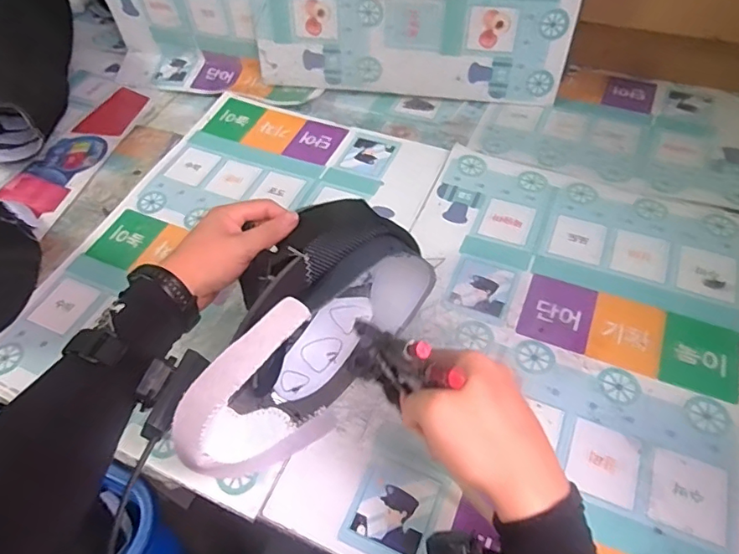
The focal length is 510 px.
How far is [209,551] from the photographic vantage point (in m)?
1.091

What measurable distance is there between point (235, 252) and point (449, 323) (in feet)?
0.810

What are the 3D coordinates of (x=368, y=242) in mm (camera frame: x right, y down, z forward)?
(-1, -30, 440)

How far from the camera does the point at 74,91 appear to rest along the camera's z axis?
0.883m

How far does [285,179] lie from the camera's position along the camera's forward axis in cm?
72.6

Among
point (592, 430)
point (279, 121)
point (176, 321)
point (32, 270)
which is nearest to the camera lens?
point (176, 321)

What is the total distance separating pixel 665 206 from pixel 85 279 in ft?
2.441

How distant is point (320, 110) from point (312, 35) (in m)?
0.110

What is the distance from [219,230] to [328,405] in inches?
7.88

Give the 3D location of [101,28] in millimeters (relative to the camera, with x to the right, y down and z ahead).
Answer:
(-557, -517, 1067)

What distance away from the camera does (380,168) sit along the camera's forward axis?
73.2 centimetres

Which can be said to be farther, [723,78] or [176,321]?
[723,78]

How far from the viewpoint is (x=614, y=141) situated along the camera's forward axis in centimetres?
74.2

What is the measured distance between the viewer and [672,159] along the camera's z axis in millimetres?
713

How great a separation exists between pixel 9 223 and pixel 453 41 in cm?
64.9

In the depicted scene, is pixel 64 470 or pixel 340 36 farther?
pixel 340 36

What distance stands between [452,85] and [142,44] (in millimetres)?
566

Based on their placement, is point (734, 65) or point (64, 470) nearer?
point (64, 470)

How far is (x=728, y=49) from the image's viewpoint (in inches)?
29.83

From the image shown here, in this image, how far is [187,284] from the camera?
44.5 cm

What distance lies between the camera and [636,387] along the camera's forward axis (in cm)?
51.4

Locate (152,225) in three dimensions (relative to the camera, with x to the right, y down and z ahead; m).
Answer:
(-0.293, -0.070, 0.693)

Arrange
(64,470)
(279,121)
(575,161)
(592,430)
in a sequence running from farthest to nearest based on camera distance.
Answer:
(279,121)
(575,161)
(592,430)
(64,470)
